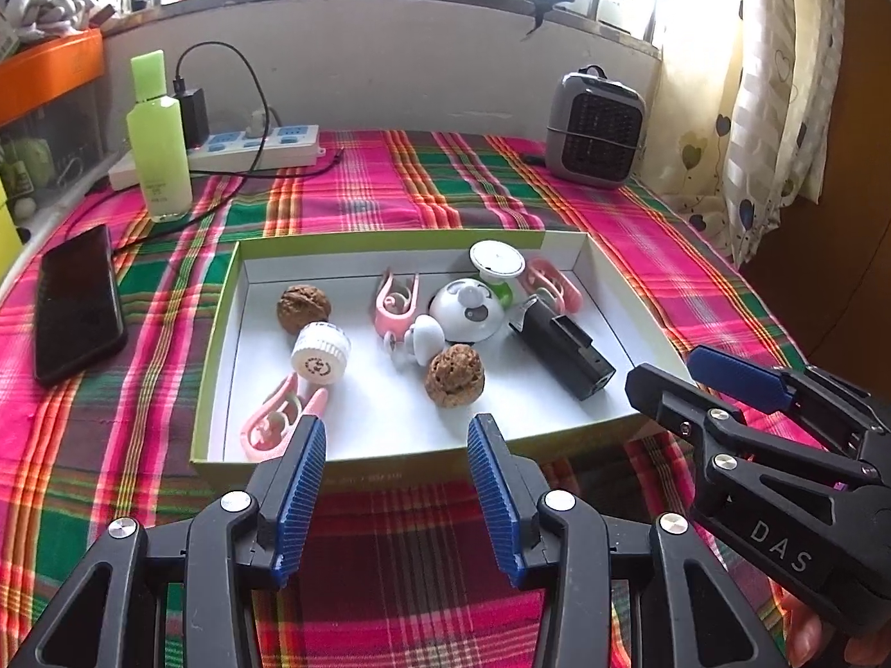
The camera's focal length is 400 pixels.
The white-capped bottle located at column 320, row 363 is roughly 3 cm across.
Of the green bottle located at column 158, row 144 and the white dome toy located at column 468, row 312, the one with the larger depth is the green bottle.
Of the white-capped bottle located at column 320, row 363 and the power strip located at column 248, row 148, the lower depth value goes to the white-capped bottle.
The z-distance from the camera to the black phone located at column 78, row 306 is 21 cm.
